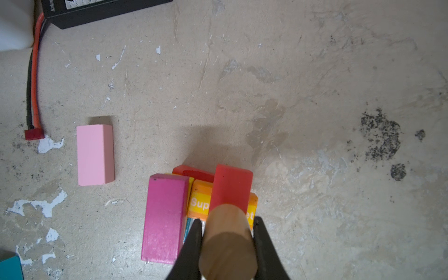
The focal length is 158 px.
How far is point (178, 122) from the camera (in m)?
0.183
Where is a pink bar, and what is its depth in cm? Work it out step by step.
Pixel: (95, 155)
Edges: (94, 124), (96, 184)
Size in the image = √((96 - 94)² + (184 - 124)²) = 60 px
Physical size ≈ 6.0 cm
Distance from the camera = focal length · physical size / size in the image = 158 · 6.0 / 60 = 15.8 cm
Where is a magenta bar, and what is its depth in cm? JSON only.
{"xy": [165, 218], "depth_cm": 12.0}
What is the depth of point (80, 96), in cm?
18.4
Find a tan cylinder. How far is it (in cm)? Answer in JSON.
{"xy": [227, 242], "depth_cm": 7.3}
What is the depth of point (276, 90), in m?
0.184
